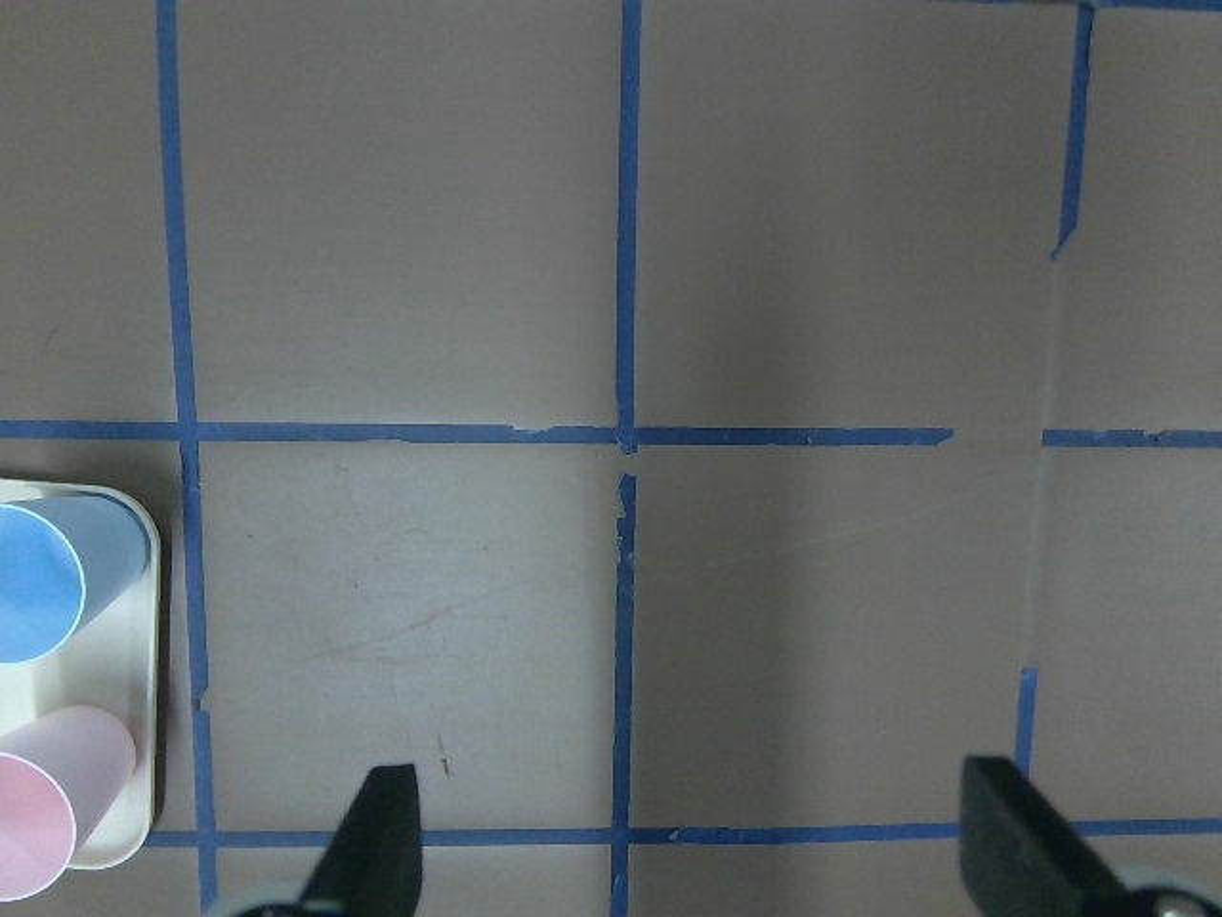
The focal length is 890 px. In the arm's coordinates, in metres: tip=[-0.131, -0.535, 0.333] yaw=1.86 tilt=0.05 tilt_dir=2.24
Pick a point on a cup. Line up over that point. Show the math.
Cup: pixel (69, 763)
Spot straight below the gripper: (612, 508)
Gap right in the image: about -0.276 m
Gap up in the image: about -0.110 m
Image right, in the arm's axes = (cos(yaw), sin(yaw)) = (cos(1.86), sin(1.86)) = (-0.285, 0.958)
Image up, in the arm's axes = (-sin(yaw), cos(yaw)) = (-0.958, -0.285)
Move = gap right * image right + gap up * image up = -0.276 * (-0.285, 0.958) + (-0.110) * (-0.958, -0.285) = (0.184, -0.233) m
New position = tip + move = (-0.131, -0.535) + (0.184, -0.233) = (0.053, -0.768) m
Length of the move = sqrt(0.184^2 + (-0.233)^2) = 0.297 m
Lined up already (within 0.02 m)? 0.297 >= 0.02, so no
